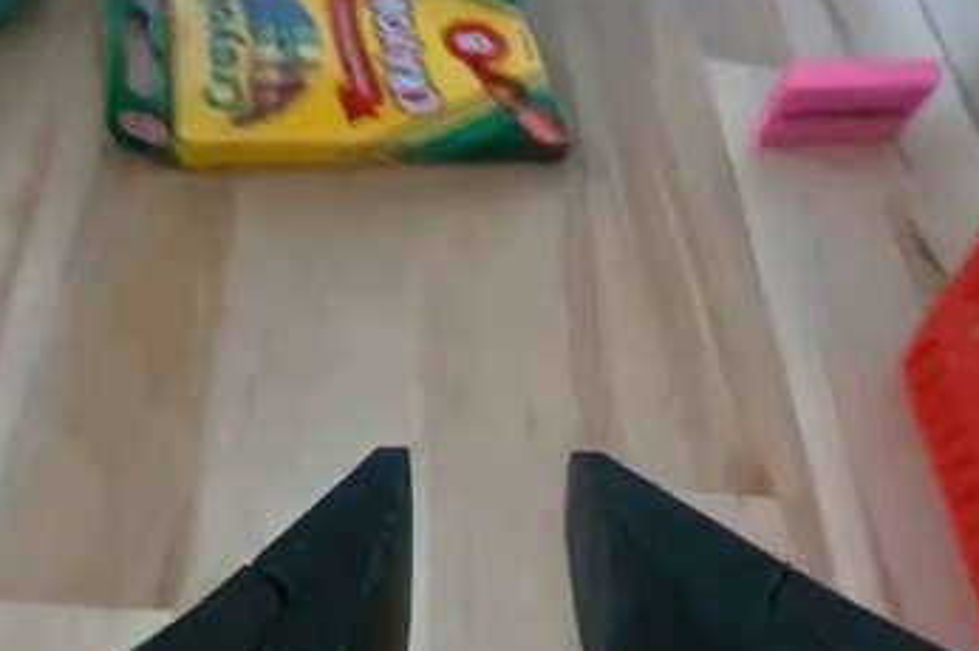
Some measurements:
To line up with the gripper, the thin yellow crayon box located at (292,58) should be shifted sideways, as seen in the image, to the right.
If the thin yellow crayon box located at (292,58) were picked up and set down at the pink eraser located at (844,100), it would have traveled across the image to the right.
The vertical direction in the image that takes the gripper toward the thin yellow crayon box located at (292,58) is up.
